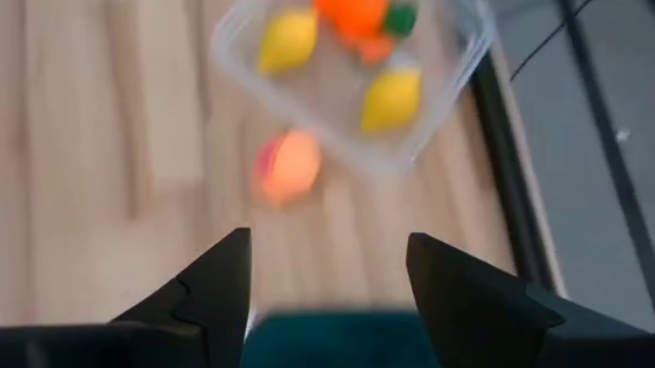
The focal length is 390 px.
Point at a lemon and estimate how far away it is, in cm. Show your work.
Location: (287, 46)
Opposite edges: (287, 11), (287, 69)
Size in pixels = 69 - 11 = 58 px
Real size ≈ 4.6 cm
Distance from the camera = focal length × real size / size in pixels = 390 × 4.6 / 58 = 30.9 cm
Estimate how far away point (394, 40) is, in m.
0.342
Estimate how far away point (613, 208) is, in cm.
134.2
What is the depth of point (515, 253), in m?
0.341
